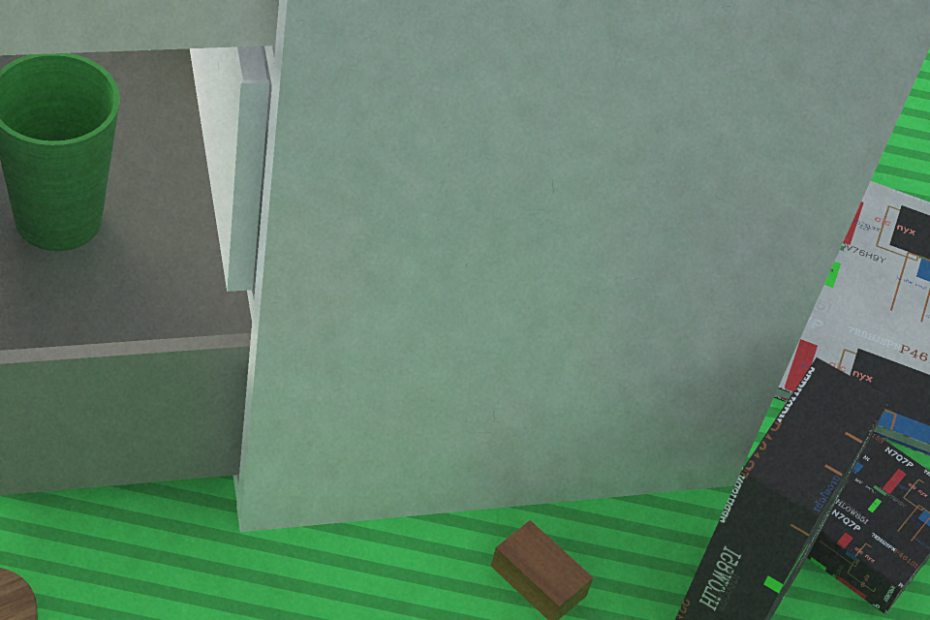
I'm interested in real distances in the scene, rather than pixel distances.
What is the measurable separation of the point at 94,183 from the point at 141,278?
0.065 m

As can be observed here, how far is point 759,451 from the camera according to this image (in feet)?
2.924

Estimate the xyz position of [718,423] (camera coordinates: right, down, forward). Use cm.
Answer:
(13.5, 6.1, 102.3)

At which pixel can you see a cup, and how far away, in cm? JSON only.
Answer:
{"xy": [57, 170], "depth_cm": 102.9}

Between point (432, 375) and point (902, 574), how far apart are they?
0.937 feet

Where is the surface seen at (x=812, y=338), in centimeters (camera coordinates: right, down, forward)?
(20.7, 1.7, 114.1)

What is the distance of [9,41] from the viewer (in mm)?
747

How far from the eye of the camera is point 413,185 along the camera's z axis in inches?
32.37

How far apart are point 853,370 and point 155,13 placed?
21.22 inches

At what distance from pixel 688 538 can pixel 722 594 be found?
10.1 cm

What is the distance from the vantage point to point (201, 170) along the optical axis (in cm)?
114.7

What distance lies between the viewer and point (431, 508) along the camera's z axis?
3.392 feet

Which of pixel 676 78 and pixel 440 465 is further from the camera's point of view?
pixel 440 465

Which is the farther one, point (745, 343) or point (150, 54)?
point (150, 54)

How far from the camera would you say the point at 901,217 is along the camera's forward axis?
47.83 inches

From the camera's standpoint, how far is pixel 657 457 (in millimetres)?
1038

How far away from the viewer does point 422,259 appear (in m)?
0.863

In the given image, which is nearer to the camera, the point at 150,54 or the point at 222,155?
the point at 222,155
